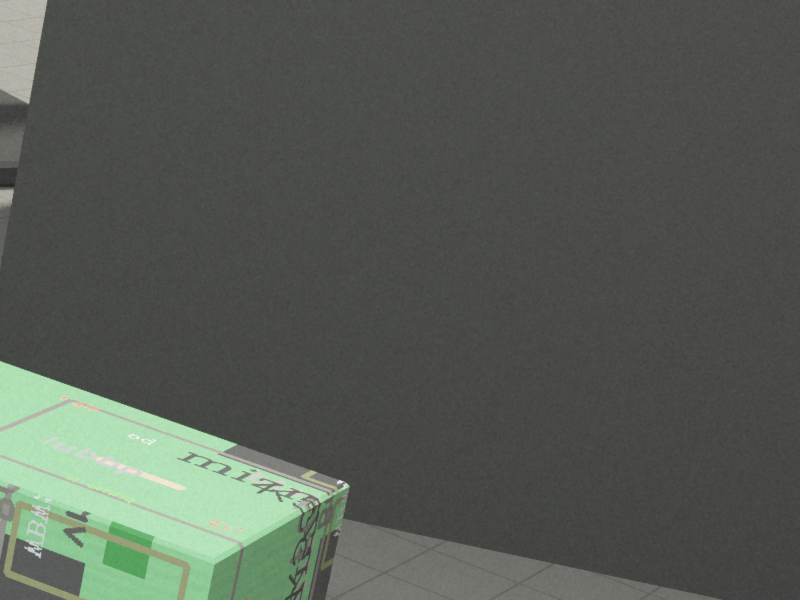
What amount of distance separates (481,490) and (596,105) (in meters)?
0.11

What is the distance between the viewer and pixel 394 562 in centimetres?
75.6

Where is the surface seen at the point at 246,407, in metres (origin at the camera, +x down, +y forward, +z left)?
(0.029, 0.773, 0.042)

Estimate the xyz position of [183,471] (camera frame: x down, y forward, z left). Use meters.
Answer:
(0.034, 0.568, 0.043)

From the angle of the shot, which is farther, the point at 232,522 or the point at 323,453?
the point at 323,453

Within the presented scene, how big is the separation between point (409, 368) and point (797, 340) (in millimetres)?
104

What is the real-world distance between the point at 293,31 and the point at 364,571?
14.3 centimetres

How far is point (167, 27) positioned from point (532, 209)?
0.353 ft

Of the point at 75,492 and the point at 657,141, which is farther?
the point at 657,141

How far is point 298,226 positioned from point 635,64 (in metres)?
0.10

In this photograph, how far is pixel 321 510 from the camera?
0.57 m

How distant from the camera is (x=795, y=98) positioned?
29.23 inches

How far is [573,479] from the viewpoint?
774mm

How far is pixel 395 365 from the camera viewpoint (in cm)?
76.7

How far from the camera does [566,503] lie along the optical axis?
0.78 m

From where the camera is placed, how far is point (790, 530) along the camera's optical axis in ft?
2.54

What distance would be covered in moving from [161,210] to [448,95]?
3.26 inches

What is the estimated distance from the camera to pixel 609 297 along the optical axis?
759mm

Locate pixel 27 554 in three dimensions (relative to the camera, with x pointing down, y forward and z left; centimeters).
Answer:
(4.9, 54.2, 7.1)

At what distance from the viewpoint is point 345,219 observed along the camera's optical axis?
0.76 metres

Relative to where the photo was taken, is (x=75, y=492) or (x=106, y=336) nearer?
(x=75, y=492)
